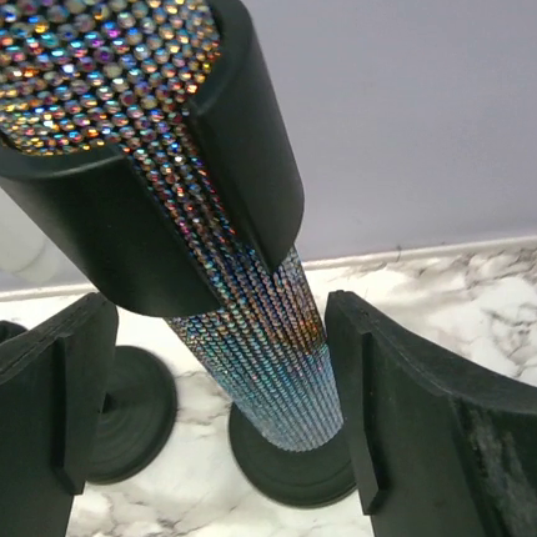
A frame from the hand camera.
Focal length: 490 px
> Which way should the glittery rhinestone microphone slide to reach the farther side edge of the photo, left or right?
right
> Does the glitter mic come after or before the image centre in a right-to-left scan?
after
> Does the glittery rhinestone microphone lie within pixel columns 0 to width / 2?
yes
